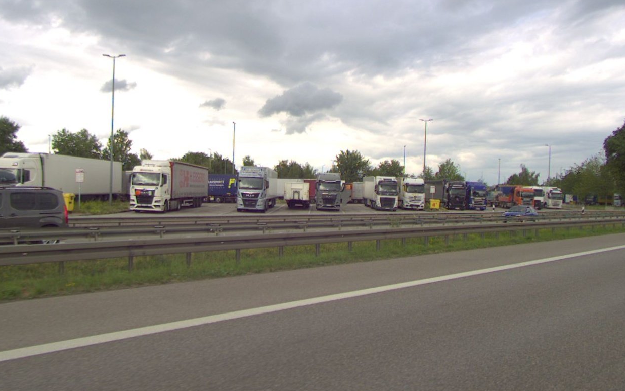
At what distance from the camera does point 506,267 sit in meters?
11.8

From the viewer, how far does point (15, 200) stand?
13521 millimetres

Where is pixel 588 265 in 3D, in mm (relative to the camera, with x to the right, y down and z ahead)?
(6404, 1584, 12572)

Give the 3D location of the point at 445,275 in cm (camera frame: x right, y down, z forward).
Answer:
(263, 155, 1044)

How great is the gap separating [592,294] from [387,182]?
51.4 metres

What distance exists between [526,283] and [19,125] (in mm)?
78398

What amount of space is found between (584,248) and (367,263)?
923cm

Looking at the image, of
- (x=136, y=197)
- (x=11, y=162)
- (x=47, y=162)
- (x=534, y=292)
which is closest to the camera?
(x=534, y=292)

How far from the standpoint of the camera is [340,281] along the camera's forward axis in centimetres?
937

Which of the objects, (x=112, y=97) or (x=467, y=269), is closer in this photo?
(x=467, y=269)

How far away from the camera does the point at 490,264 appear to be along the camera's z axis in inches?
489

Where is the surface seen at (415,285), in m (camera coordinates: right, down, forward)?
(1.80, 1.54, 9.13)

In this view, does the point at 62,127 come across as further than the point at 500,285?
Yes

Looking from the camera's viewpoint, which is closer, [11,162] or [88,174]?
[11,162]

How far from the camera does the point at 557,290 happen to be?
29.7 ft

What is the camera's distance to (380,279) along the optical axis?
972 centimetres

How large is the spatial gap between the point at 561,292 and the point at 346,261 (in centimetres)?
493

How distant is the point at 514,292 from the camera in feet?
28.3

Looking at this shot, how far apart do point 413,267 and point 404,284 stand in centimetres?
248

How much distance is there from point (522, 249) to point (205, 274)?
1124cm

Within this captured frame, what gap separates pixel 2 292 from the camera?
7.03 metres

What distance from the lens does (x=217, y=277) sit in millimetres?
9557

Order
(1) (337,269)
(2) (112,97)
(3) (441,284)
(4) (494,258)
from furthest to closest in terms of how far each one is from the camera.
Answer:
(2) (112,97) > (4) (494,258) > (1) (337,269) > (3) (441,284)
